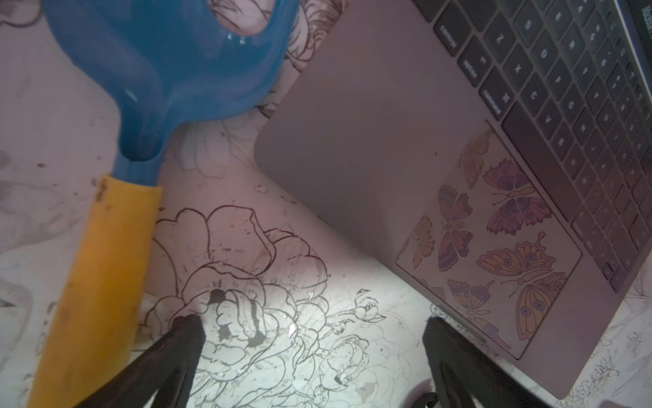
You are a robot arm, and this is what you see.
In gripper coordinates, the offset from the fingertips to the yellow handle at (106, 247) is 0.07 meters to the left, 0.04 meters up and 0.00 meters back.
